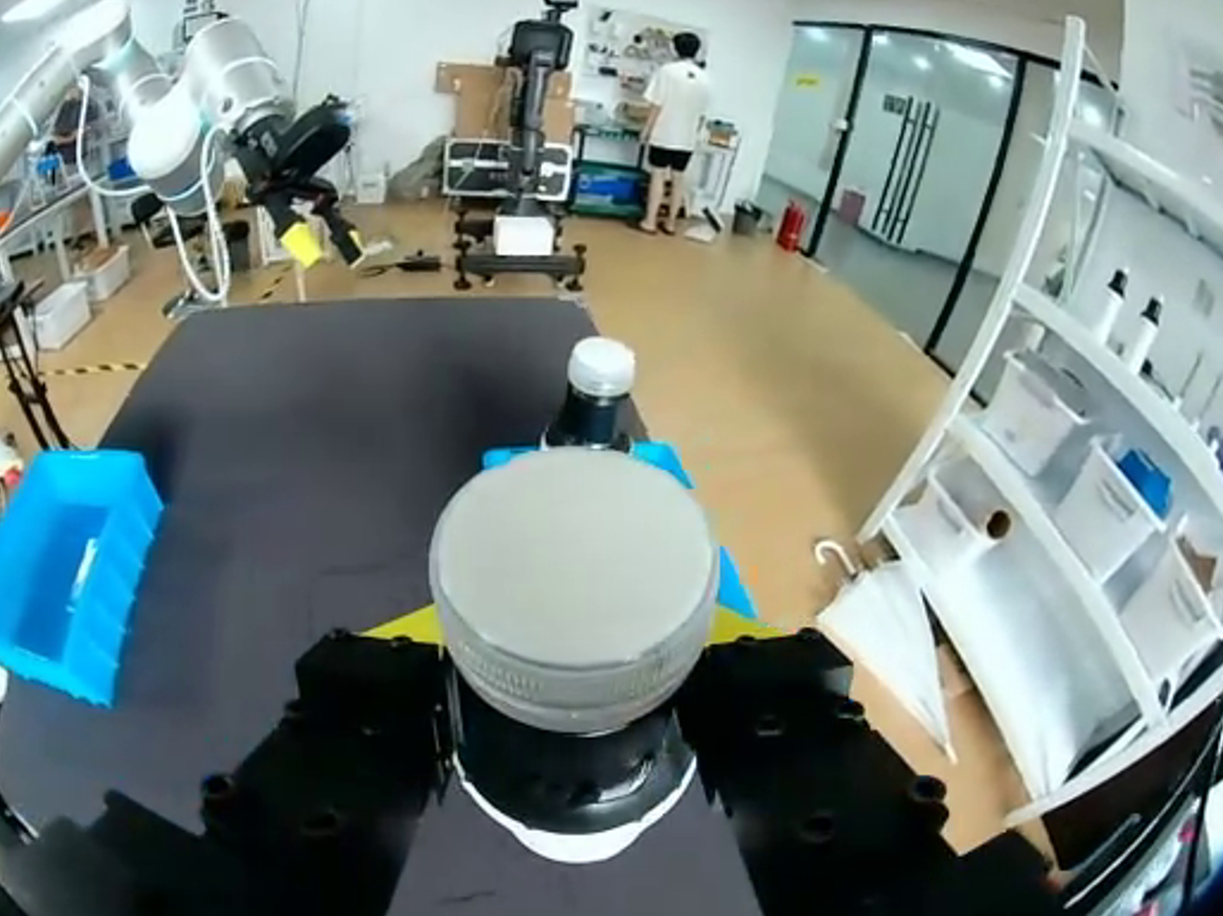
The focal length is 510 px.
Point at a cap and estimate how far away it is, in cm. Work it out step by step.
Pixel: (601, 370)
Opposite edges: (568, 367), (635, 367)
Size in the image = 635 - 568 = 67 px
Real size ≈ 4.0 cm
Depth = focal length × real size / size in the image = 510 × 4.0 / 67 = 30.4 cm
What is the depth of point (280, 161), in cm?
37.1
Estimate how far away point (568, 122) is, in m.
3.102
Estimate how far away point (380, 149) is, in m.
3.403
